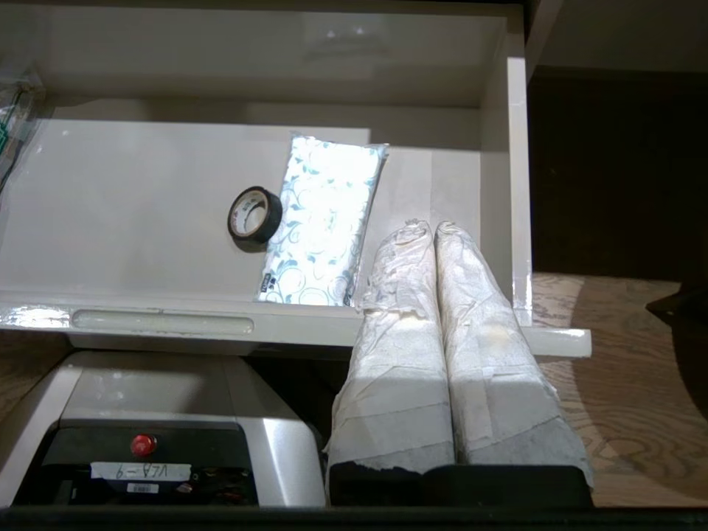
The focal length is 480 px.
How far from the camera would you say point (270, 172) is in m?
0.561

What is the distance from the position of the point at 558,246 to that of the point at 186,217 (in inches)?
26.65

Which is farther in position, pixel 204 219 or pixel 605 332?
pixel 605 332

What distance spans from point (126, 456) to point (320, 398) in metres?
0.315

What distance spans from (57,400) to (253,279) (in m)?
0.352

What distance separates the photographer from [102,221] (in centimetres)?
56.6

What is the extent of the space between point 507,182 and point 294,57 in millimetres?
258

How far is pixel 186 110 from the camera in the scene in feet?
1.936

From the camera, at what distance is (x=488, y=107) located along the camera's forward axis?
49.4 cm

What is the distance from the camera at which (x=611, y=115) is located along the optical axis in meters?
0.962

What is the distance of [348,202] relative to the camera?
1.674ft

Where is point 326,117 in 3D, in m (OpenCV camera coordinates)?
(-0.032, -0.176, 0.574)

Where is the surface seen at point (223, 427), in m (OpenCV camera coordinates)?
(-0.168, 0.210, 0.631)

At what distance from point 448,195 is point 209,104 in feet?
1.010

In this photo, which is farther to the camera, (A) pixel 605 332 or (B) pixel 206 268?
(A) pixel 605 332

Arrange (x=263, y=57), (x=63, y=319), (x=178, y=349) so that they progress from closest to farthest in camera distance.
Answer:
1. (x=63, y=319)
2. (x=263, y=57)
3. (x=178, y=349)

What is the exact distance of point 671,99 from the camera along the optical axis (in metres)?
0.960

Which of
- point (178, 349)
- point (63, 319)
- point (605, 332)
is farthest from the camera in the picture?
point (605, 332)

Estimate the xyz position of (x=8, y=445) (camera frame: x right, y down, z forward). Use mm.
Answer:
(-443, 232, 645)

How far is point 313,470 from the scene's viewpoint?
0.619 meters

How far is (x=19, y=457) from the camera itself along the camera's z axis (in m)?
0.637

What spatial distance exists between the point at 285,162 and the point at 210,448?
0.377m
